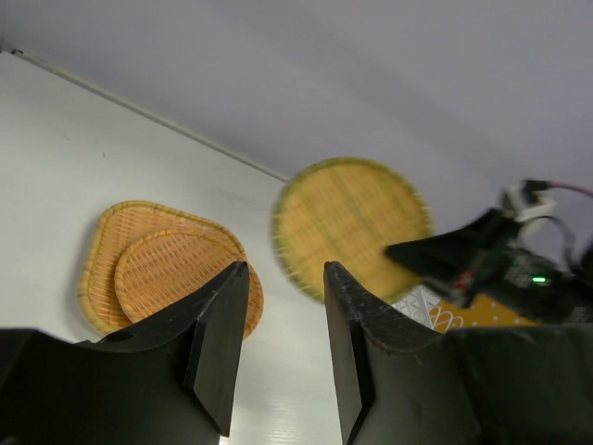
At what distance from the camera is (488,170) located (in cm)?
80.7

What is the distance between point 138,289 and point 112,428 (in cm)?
36.4

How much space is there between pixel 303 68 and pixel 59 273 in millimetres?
487

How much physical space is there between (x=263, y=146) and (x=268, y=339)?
1.319ft

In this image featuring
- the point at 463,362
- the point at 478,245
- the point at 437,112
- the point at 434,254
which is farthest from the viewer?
the point at 437,112

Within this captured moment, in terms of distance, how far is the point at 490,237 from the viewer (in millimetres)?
347

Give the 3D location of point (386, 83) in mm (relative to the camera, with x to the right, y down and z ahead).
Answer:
(160, -262, 657)

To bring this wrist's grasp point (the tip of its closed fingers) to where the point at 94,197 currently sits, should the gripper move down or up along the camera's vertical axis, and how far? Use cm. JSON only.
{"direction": "up", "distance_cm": 5.5}

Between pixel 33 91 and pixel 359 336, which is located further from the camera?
pixel 33 91

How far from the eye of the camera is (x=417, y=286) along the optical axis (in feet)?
1.223

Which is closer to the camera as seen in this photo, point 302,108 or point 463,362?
point 463,362

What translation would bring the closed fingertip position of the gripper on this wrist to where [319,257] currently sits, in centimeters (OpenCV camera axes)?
(2.6, 1.3, 21.5)

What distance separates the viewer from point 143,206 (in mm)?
467

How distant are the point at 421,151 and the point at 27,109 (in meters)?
0.684

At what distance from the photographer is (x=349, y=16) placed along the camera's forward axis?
577 mm

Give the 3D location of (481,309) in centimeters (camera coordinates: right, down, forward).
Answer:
(30.3, 13.5, 59.9)

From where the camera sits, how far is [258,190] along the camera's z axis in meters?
0.681

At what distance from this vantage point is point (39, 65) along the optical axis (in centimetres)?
56.8

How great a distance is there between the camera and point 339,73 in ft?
2.095

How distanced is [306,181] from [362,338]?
1.079ft

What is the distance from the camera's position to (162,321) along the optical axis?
0.084 m

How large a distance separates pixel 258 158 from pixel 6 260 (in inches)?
18.81

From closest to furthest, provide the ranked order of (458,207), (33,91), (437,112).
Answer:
(33,91) < (437,112) < (458,207)

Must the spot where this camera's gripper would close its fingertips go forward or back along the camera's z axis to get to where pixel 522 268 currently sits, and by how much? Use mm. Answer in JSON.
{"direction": "forward", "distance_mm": 179}

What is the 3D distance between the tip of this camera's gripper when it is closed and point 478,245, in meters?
0.266

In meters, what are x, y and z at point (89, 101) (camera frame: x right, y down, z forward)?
(-0.334, -0.201, 0.571)

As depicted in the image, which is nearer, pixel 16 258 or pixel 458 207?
pixel 16 258
